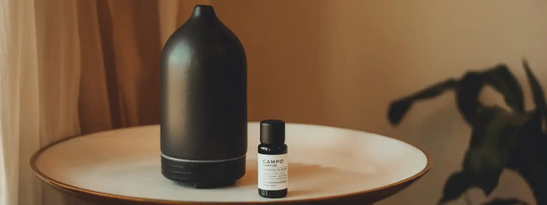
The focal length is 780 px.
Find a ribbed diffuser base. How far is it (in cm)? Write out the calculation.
Position in the image: (204, 172)
Edges: (161, 172), (244, 173)
Span in pixels = √((244 − 161)² + (173 − 172)²) = 83 px
Actual span ≈ 8.2 cm
Depth = focal length × actual span / span in pixels = 780 × 8.2 / 83 = 77.1 cm
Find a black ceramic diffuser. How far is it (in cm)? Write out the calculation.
Position in the image: (203, 103)
Edges: (203, 5), (205, 187)
Span in pixels = √((205 − 203)² + (187 − 5)²) = 182 px
Actual span ≈ 17.9 cm
Depth = focal length × actual span / span in pixels = 780 × 17.9 / 182 = 76.7 cm
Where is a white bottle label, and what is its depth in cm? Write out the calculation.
Position in the image: (273, 172)
Edges: (272, 154), (273, 190)
Span in pixels = √((273 − 272)² + (190 − 154)²) = 36 px
Actual span ≈ 3.3 cm
Depth = focal length × actual span / span in pixels = 780 × 3.3 / 36 = 71.5 cm
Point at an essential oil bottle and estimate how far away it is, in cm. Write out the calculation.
Position in the image: (272, 160)
Edges: (272, 120), (273, 197)
Span in pixels = √((273 − 272)² + (197 − 120)²) = 77 px
Actual span ≈ 7.3 cm
Depth = focal length × actual span / span in pixels = 780 × 7.3 / 77 = 73.9 cm
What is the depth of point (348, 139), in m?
0.96
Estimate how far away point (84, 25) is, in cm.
97.3
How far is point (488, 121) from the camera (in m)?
1.13
